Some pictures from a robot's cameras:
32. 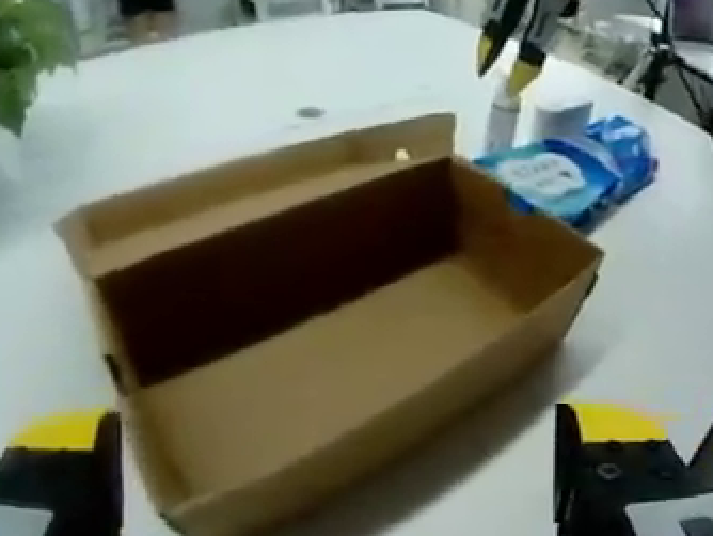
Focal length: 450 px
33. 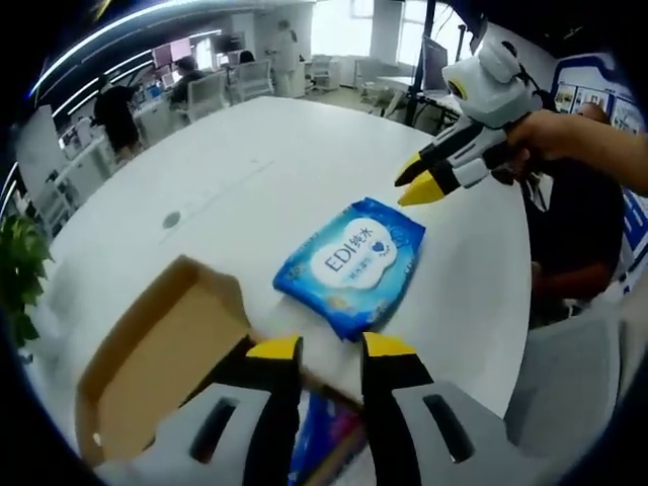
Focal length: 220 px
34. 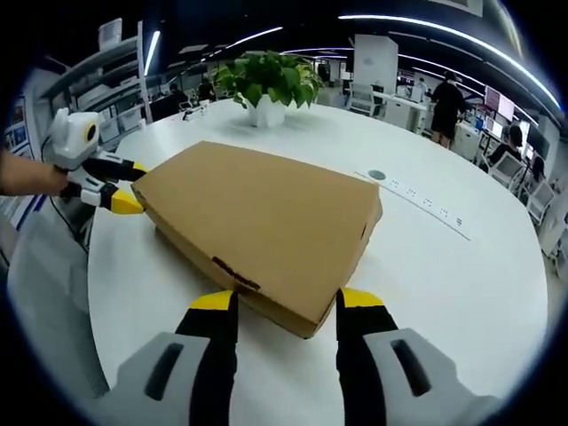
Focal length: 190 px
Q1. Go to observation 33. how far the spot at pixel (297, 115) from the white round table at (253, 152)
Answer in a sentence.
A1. The 3D distance between the spot at pixel (297, 115) and the white round table at (253, 152) comes to 27.9 centimeters.

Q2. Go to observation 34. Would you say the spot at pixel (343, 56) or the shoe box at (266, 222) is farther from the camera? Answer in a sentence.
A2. Of the pair the spot at pixel (343, 56) and the shoe box at (266, 222), the one farther out is the spot at pixel (343, 56).

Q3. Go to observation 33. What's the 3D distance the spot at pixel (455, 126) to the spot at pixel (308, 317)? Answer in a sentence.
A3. A string stretched from the spot at pixel (455, 126) to the spot at pixel (308, 317) would measure 27.7 centimeters.

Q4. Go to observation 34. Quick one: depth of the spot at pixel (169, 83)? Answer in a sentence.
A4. The estimated depth of the spot at pixel (169, 83) from the camera is 432.6 centimeters.

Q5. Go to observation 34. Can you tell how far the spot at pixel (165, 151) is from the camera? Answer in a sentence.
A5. By my estimate, the spot at pixel (165, 151) is 55.1 centimeters from the camera.

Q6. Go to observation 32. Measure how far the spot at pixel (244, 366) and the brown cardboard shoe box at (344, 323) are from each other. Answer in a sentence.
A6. In the real scene, the spot at pixel (244, 366) and the brown cardboard shoe box at (344, 323) are separated by 8.1 centimeters, point to point.

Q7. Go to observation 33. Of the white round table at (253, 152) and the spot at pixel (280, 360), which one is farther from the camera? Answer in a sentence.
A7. As for the spot at pixel (280, 360) and the white round table at (253, 152), the farther away is the white round table at (253, 152).

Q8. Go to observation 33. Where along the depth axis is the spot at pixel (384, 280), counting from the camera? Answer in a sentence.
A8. Seen from the camera, the spot at pixel (384, 280) lies at a depth of 22.1 centimeters.

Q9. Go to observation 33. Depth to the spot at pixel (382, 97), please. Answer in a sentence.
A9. The distance from the camera to the spot at pixel (382, 97) comes out to 191.1 centimeters.

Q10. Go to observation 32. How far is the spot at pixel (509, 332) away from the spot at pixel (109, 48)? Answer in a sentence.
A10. A string stretched from the spot at pixel (509, 332) to the spot at pixel (109, 48) would measure 318.0 centimeters.

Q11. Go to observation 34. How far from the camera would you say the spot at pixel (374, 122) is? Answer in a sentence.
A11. Looking through the camera, the spot at pixel (374, 122) is about 73.2 centimeters away.

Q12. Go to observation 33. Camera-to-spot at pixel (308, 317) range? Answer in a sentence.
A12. Along the camera's viewing axis, the spot at pixel (308, 317) is 22.6 centimeters out.

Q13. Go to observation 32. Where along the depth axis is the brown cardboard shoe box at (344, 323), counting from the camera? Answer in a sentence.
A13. The camera is separated from the brown cardboard shoe box at (344, 323) by 33.7 centimeters.

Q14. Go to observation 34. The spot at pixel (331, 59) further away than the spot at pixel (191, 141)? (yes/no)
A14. Yes

